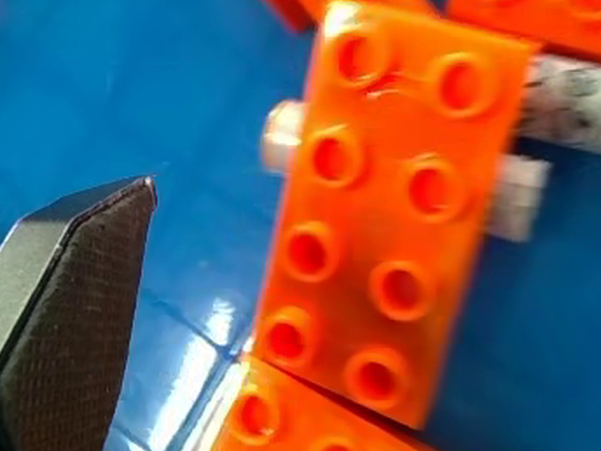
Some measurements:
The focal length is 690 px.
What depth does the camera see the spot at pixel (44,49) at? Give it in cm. 16.1
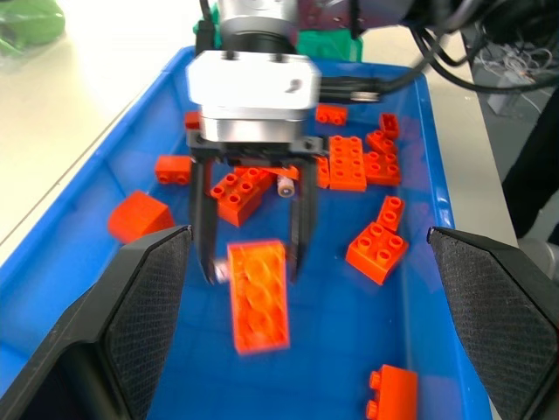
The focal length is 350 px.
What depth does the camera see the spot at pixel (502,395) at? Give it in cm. 6.8
